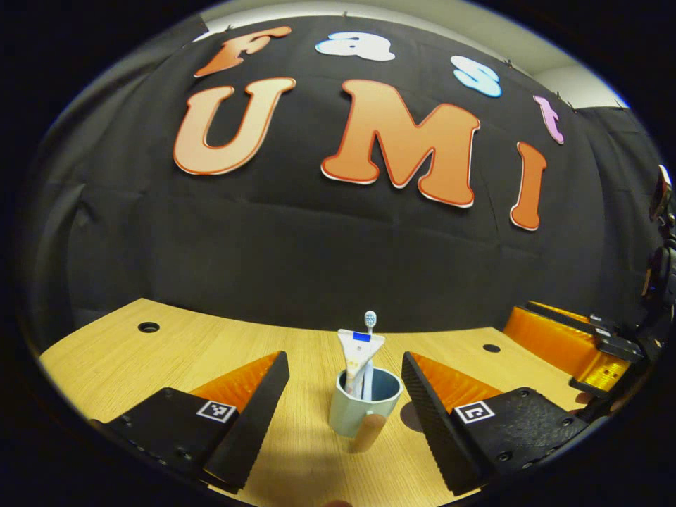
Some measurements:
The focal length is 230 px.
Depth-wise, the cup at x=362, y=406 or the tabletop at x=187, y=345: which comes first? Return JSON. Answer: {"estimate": "cup"}
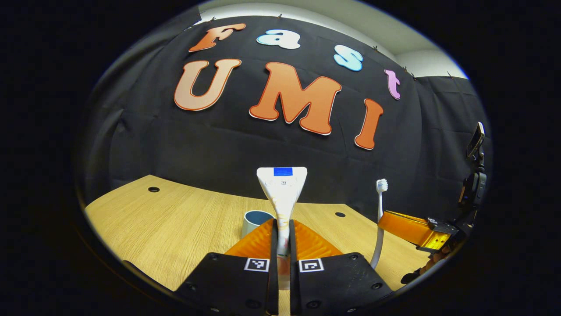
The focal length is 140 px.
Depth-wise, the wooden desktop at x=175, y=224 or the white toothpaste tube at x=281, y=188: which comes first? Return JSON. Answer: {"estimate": "white toothpaste tube"}
